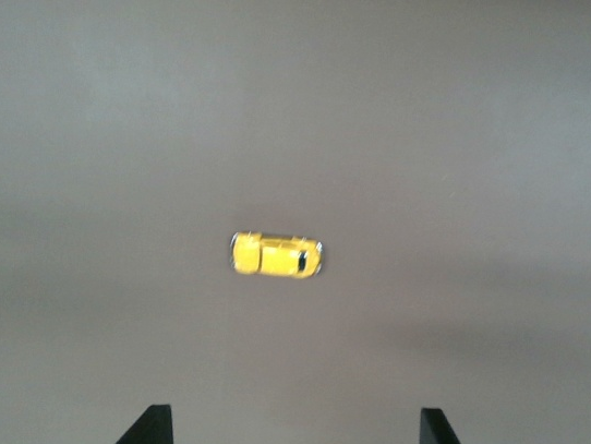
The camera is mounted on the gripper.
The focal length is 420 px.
Which ways, and how much each, should the gripper shift so its fingertips land on the car at pixel [257, 253]? (in inches) -> Left: 2.7 in; up: 1.3 in; forward: 13.4 in.
